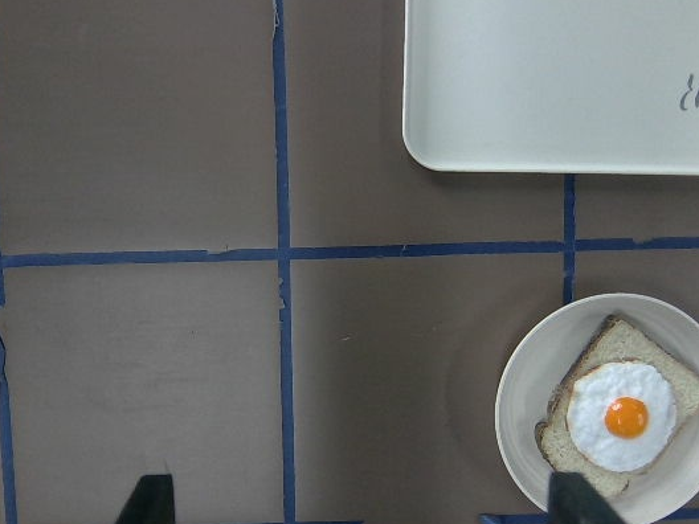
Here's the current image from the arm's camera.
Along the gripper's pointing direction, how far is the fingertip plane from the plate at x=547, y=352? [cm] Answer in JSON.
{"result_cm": 35.6}

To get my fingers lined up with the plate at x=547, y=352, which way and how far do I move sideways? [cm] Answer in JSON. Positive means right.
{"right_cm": 18.7}

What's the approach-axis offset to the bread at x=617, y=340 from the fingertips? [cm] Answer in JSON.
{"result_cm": 34.3}

